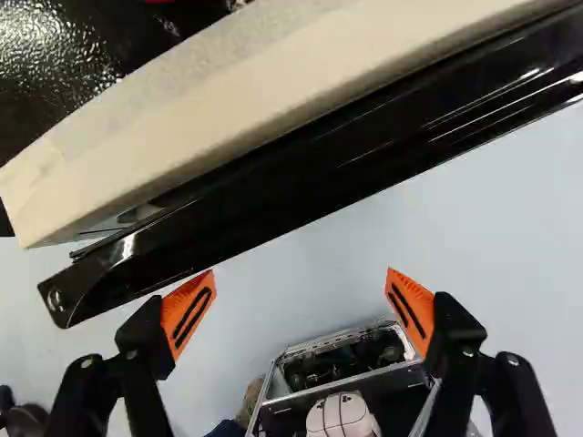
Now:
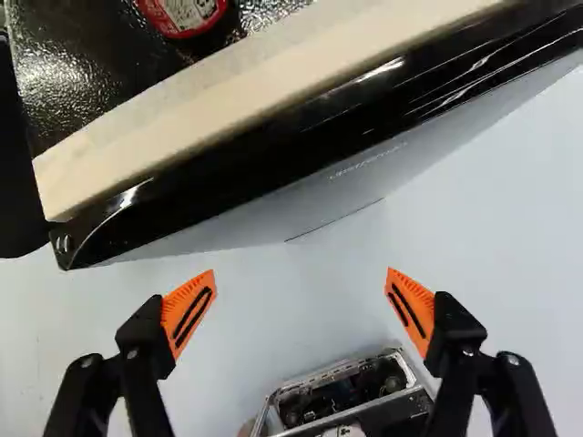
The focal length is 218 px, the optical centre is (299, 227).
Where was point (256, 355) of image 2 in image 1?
[262, 323]
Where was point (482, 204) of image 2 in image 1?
[500, 180]
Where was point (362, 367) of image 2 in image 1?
[362, 337]
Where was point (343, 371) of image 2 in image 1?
[344, 340]
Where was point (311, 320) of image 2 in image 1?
[315, 293]
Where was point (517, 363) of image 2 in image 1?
on the gripper
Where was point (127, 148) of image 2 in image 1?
[102, 164]
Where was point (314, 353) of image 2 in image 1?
[317, 322]
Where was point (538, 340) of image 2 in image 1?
[536, 316]
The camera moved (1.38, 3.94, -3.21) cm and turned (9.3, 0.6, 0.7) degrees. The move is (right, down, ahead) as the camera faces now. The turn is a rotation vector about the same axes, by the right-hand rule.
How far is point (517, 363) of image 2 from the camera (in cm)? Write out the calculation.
Same point in image 1: it moves with the camera, so can't triangulate
Depth ≈ 9.6 cm
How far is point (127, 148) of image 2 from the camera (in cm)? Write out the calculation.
Same point in image 1: (102, 164)
Lens distortion: small
With the camera's turn undone = (102, 164) rotated by (-9.3, -0.6, -0.7) degrees = (104, 203)
Shift in y = 203 - 148 = 55 px
Pixels from centre = 203 - 227 = -24 px
Depth = (focal length · move down - pixels from centre · move ahead) / shift = (218 · 3.94 - (-24) · (-3.21)) / 55 = (858.92 - 77.04) / 55 = 781.88 / 55 = 14.2 cm
